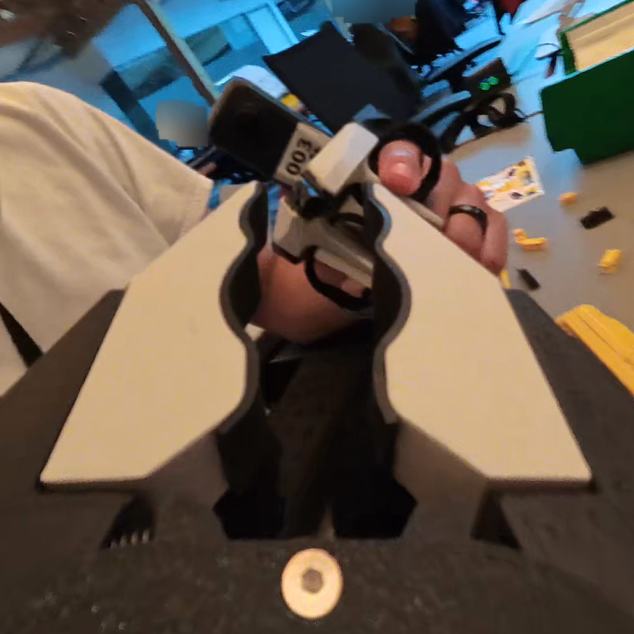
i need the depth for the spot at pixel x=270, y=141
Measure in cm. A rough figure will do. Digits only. 30
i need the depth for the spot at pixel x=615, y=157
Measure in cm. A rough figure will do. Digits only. 49
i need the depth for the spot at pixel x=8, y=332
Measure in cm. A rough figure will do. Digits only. 35
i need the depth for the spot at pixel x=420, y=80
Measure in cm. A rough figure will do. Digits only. 326
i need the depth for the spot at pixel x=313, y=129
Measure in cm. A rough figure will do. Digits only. 30
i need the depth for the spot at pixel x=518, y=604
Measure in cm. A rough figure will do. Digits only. 5
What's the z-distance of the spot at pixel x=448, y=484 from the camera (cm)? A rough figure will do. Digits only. 7
